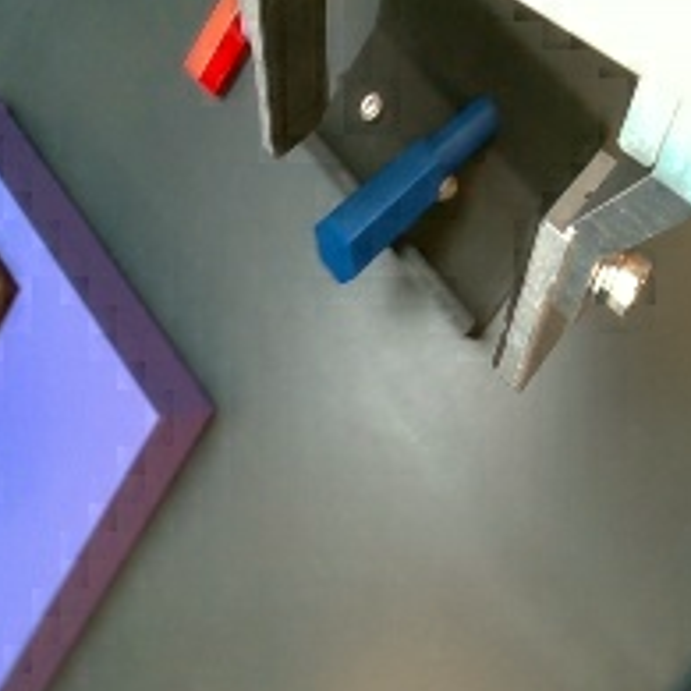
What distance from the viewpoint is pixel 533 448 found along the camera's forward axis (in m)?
0.264

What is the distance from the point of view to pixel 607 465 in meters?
0.253

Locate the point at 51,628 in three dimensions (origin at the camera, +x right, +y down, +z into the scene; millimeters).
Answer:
(-162, 117, 309)

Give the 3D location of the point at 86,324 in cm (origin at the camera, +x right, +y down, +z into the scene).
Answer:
(-13.1, -0.8, 28.4)

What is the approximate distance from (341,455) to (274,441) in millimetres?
39

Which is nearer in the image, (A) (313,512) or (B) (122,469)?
(B) (122,469)

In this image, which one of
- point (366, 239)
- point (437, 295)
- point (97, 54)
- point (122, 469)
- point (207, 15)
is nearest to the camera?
point (366, 239)

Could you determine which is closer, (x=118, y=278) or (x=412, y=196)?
(x=412, y=196)

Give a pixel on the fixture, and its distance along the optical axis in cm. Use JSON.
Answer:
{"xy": [451, 62], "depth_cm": 26.0}

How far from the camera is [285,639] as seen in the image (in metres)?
0.304

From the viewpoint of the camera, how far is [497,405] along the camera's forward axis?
0.270 meters

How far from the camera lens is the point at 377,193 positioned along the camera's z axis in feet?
0.708

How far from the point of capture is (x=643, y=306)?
0.249 meters

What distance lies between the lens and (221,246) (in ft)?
1.052

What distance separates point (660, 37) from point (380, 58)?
23.6cm

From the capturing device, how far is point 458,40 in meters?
0.252

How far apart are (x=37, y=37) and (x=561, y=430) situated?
0.374 metres

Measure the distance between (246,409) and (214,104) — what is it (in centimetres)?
13.4
